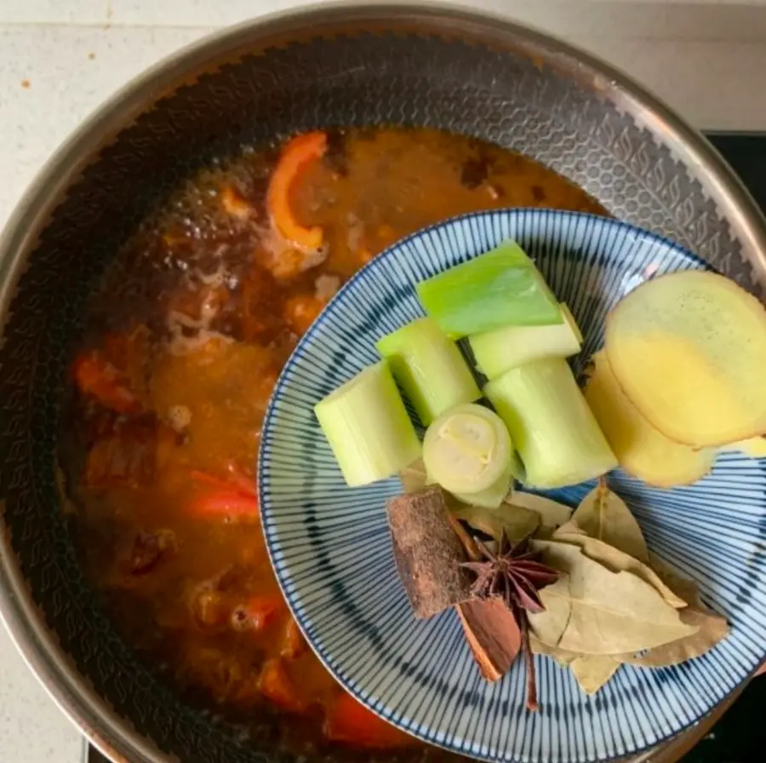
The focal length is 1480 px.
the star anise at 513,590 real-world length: 5.5cm
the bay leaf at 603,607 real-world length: 5.5cm
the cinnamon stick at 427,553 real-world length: 3.7cm
